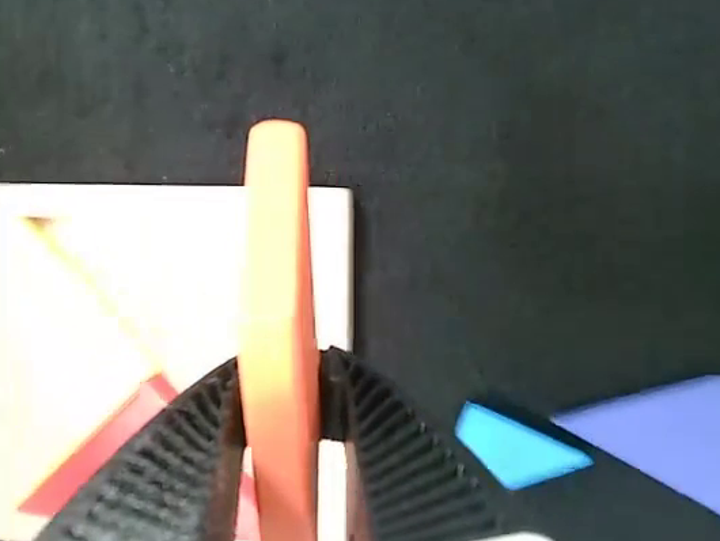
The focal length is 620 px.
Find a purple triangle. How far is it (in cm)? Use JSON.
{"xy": [686, 434], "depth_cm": 17.4}
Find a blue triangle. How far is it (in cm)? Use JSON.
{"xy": [520, 457], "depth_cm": 17.8}
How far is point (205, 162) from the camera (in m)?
0.20
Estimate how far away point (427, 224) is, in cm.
19.1
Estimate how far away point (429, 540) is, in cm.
8.3
